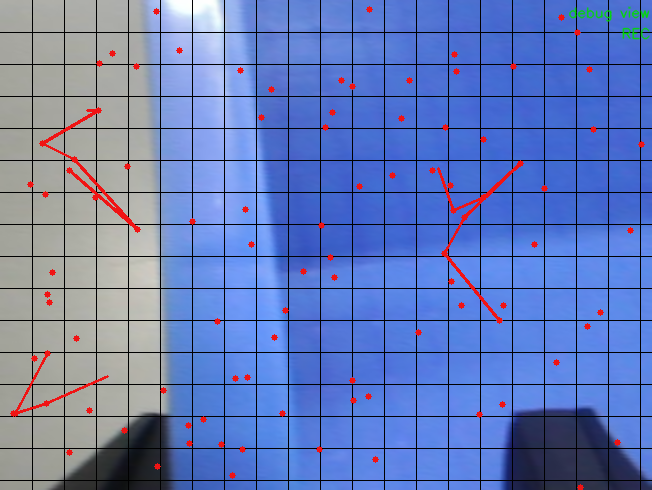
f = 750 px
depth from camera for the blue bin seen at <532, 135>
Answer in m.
0.30m
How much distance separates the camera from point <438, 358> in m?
0.26m
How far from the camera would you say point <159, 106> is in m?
0.13m
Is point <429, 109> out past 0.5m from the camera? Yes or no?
no
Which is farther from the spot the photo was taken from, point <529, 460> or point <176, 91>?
point <176, 91>
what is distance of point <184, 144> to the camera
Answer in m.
0.13m
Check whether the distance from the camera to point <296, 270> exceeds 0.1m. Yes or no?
yes
